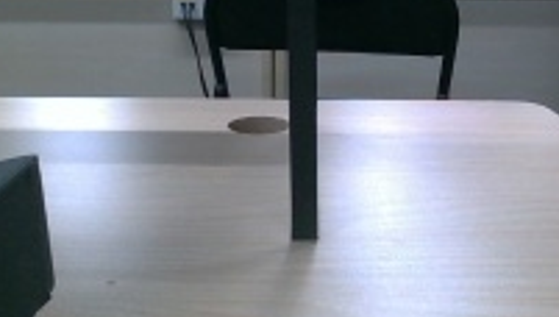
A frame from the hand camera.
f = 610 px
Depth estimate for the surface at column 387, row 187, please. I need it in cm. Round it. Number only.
35
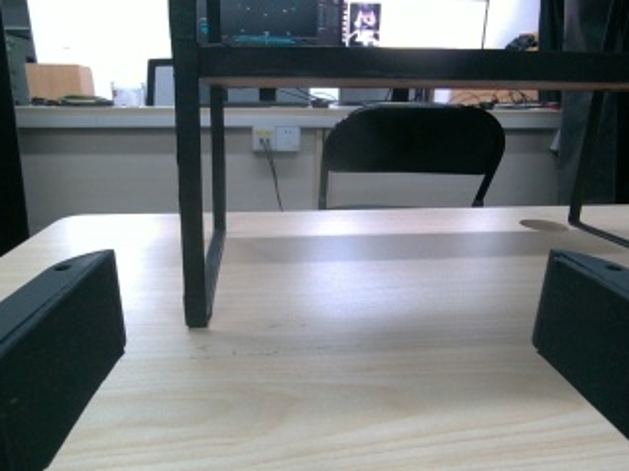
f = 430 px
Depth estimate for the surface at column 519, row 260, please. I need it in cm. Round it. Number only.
38
